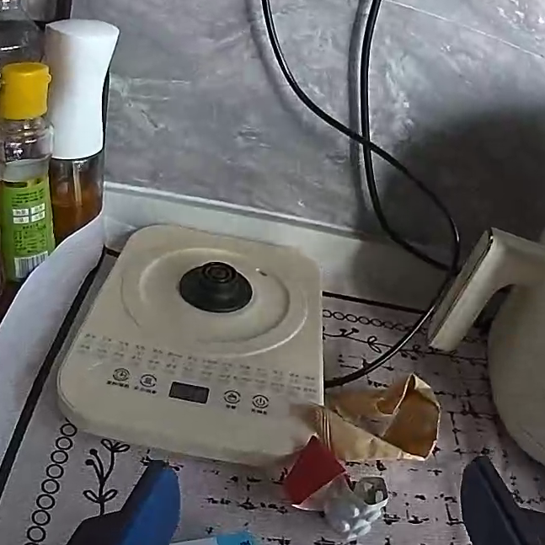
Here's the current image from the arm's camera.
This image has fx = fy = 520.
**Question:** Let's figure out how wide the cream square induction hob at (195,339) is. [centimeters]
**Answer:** ~17.3 centimeters

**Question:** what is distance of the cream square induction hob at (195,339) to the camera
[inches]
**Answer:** ~13.9 inches

